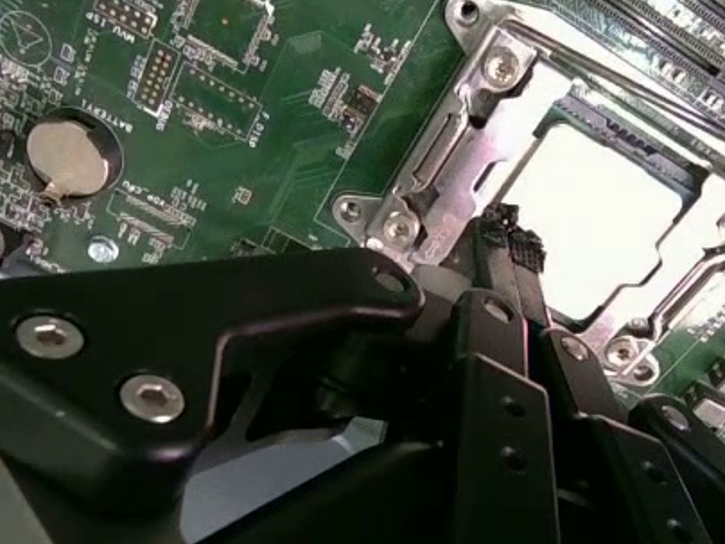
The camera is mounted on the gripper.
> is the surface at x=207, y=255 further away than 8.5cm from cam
Yes
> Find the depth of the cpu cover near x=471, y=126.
The cpu cover near x=471, y=126 appears at a camera distance of 16.3cm.
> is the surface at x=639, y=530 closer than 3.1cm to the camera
No
